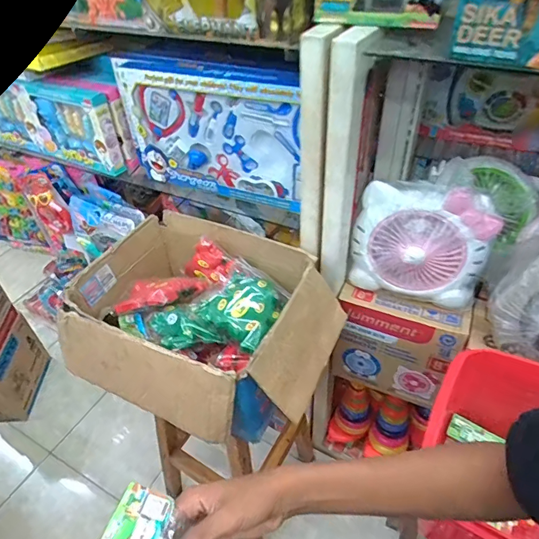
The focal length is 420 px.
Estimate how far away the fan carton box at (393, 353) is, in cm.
96.2
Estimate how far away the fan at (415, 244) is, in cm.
83.2
